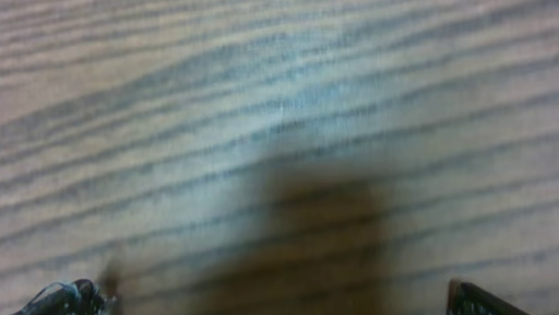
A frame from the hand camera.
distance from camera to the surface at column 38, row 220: 107 millimeters
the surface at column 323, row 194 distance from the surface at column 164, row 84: 58 millimeters
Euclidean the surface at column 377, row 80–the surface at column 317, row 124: 21 millimeters
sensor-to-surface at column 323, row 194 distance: 101 millimeters
